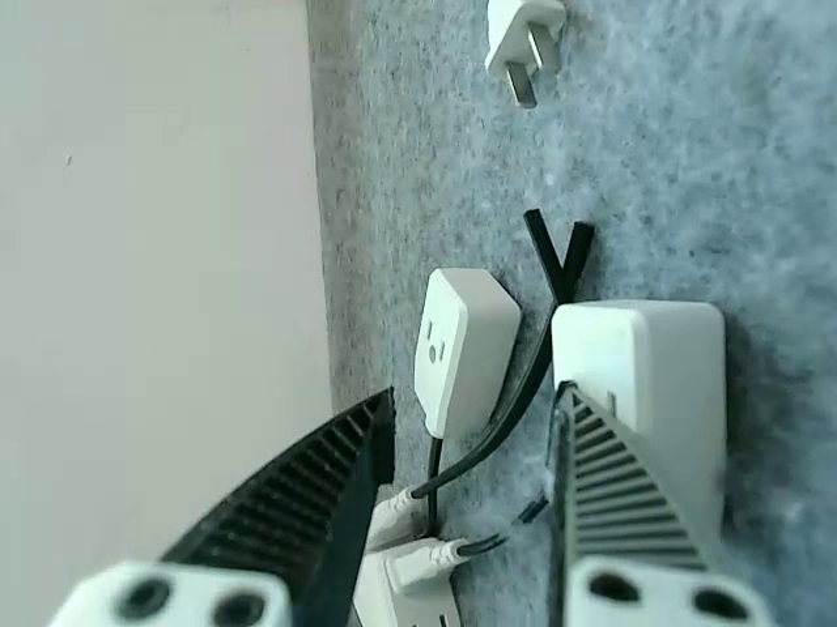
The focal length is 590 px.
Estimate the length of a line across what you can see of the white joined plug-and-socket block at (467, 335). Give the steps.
True size ≈ 5.4 cm
Edge pixels: (448, 436), (480, 270)
Apparent size = √((480 − 448)² + (436 − 270)²) = 169 px
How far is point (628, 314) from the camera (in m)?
0.108
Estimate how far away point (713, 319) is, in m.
0.105
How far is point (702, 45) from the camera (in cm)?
10.8
